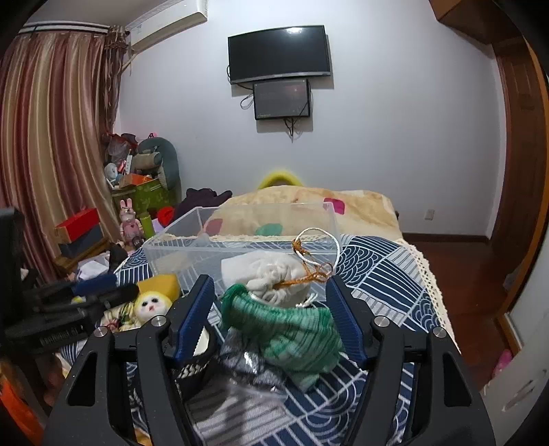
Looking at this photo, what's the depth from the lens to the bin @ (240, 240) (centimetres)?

roughly 40.6cm

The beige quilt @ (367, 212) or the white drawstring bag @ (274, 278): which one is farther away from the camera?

the beige quilt

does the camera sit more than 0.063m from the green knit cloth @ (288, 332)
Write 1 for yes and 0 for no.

1

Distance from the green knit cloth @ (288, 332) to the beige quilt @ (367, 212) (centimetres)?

roughly 70.5cm

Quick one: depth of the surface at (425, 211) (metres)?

roughly 1.412m

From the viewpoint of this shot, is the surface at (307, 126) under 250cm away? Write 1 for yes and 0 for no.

1

